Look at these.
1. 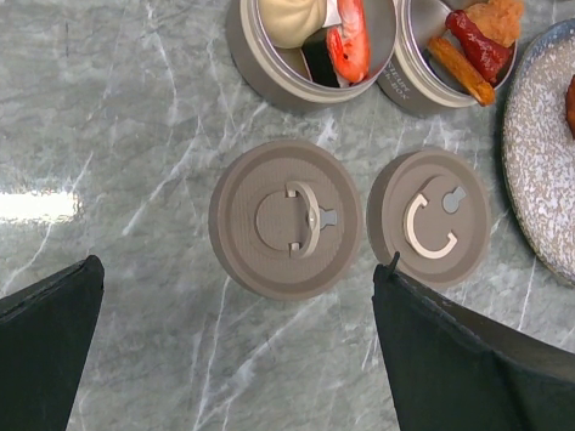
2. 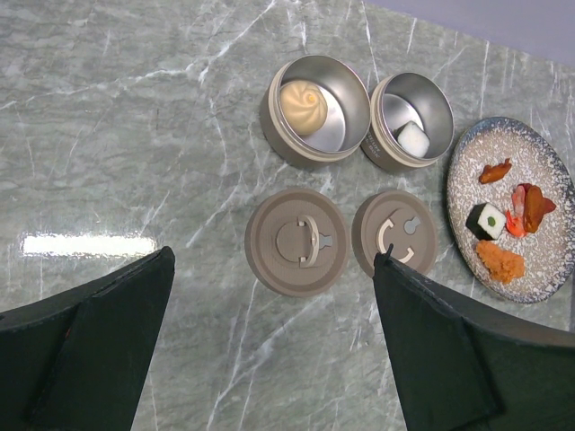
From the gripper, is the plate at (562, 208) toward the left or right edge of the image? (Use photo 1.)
right
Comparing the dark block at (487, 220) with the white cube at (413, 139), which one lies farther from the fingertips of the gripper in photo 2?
dark block
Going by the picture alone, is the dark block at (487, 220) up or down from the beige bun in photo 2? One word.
down
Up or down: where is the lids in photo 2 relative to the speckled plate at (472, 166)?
down
